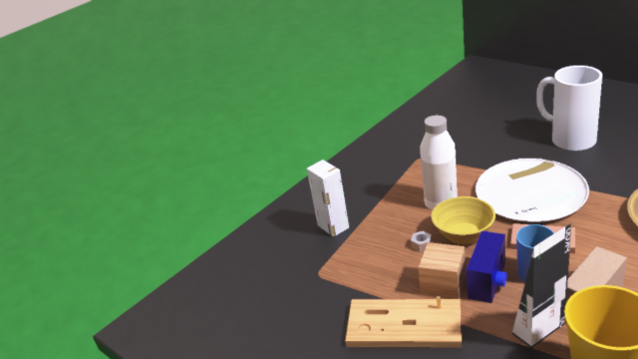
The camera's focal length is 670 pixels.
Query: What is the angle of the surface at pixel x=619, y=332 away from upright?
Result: 8 deg.
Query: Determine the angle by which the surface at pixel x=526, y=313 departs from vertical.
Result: 0 deg.
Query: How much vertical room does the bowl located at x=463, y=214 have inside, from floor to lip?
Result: 3.1 centimetres.
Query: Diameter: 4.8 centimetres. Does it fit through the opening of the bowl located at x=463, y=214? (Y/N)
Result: Y.
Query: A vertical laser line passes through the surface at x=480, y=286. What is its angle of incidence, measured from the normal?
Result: 90 deg.
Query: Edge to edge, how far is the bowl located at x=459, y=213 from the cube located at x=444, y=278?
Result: 3.8 centimetres.
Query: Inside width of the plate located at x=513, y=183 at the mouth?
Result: 15.5 centimetres.
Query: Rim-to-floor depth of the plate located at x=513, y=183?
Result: 0.9 centimetres.
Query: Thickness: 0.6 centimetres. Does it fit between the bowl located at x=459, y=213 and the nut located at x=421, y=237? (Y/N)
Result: Y.
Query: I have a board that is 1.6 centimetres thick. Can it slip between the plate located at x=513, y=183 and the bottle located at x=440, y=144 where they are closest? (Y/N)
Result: Y.
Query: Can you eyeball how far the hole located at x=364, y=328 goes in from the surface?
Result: 0.3 centimetres.
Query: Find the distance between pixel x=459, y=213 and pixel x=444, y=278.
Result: 15.8 centimetres.
